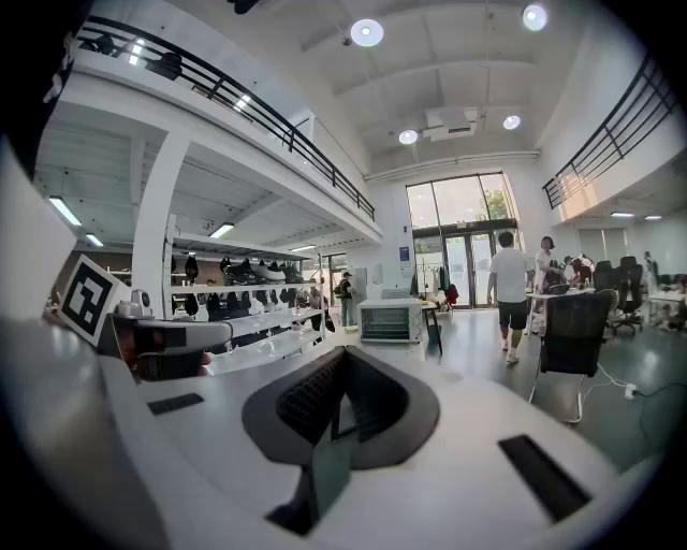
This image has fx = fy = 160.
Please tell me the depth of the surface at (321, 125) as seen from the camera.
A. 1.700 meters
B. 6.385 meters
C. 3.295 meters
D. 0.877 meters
C
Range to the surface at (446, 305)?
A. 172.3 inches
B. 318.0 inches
A
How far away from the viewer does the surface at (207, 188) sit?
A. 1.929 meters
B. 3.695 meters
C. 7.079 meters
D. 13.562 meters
A
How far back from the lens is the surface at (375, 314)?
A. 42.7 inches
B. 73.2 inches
A
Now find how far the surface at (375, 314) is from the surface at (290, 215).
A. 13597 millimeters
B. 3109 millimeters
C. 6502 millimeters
B
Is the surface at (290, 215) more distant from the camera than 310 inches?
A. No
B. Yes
A
